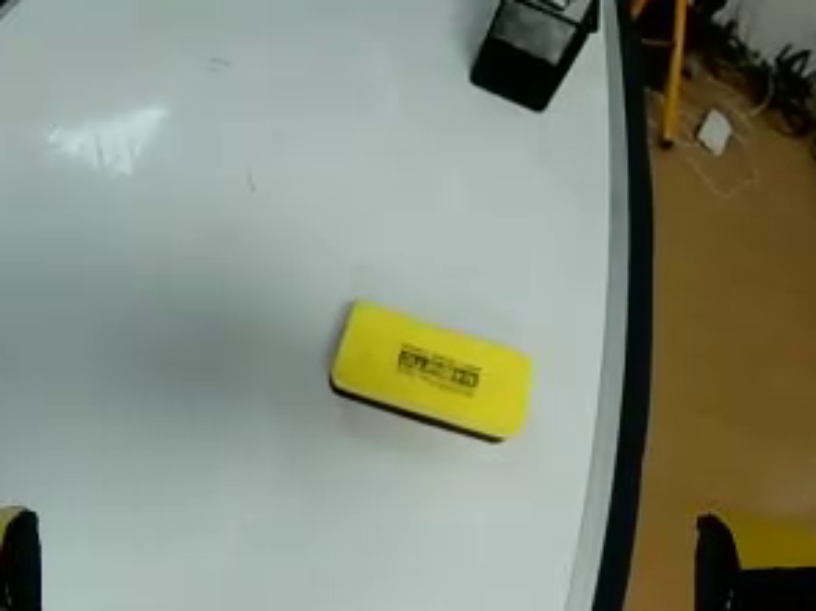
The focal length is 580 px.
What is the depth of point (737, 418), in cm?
125.8
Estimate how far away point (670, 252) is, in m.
1.49
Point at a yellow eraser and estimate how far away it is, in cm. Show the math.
Position in the image: (419, 369)
Opposite edges: (341, 344), (525, 404)
Span in the image = √((525 - 341)² + (404 - 344)²) = 194 px
Physical span ≈ 10.6 cm
Depth = focal length × physical span / span in the image = 580 × 10.6 / 194 = 31.7 cm
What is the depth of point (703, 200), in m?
1.62
